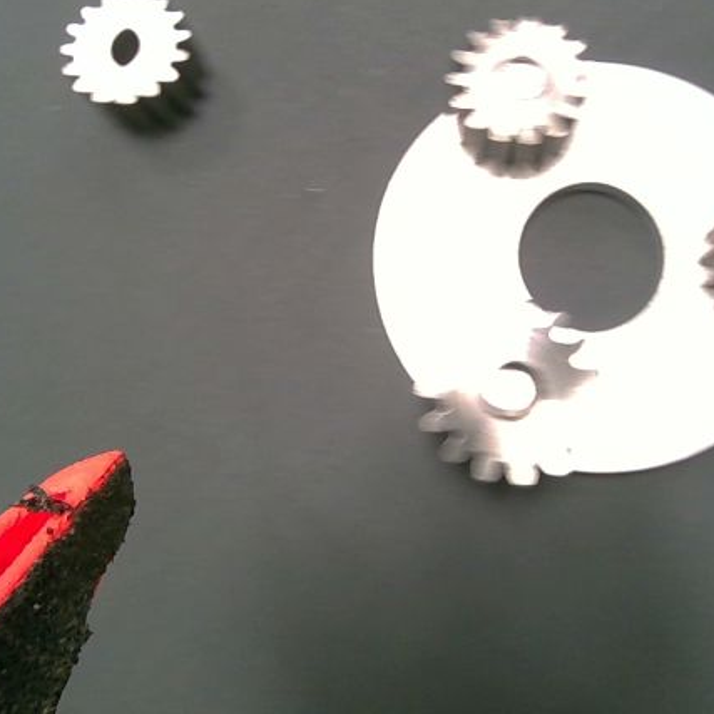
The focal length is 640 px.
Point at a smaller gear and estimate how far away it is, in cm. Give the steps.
Position in the image: (134, 62)
Opposite edges: (80, 24), (197, 88)
Size in pixels = sqrt((197 - 80)^2 + (88 - 24)^2) = 133 px
Physical size: about 4.6 cm
Depth = focal length * physical size / size in pixels = 640 * 4.6 / 133 = 22.1 cm
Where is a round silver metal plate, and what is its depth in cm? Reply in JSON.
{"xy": [684, 375], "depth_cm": 20.0}
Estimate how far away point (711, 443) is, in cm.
20.4
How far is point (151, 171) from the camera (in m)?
0.237
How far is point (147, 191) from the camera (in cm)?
23.6
